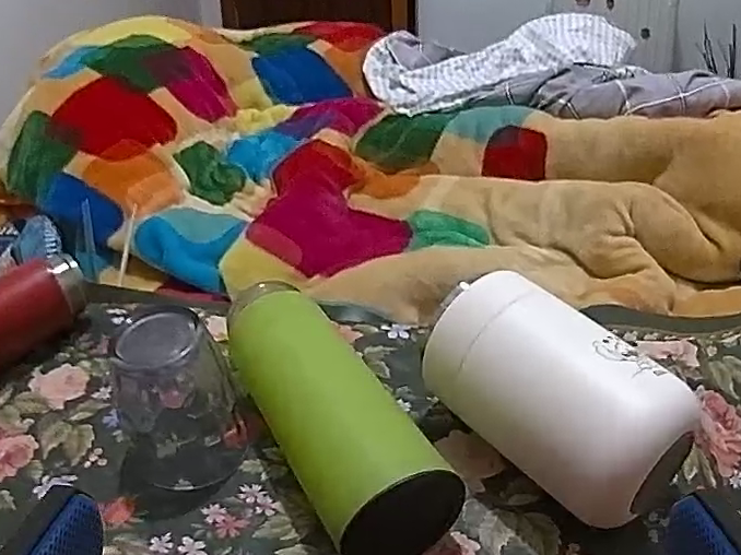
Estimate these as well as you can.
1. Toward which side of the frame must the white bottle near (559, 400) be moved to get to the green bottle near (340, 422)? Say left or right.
left
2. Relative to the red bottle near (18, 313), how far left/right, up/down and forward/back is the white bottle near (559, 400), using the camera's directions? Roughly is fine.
right: 328 mm, then down: 38 mm, then back: 127 mm
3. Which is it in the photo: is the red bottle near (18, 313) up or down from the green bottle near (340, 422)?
up
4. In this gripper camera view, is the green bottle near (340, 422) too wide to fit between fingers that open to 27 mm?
yes
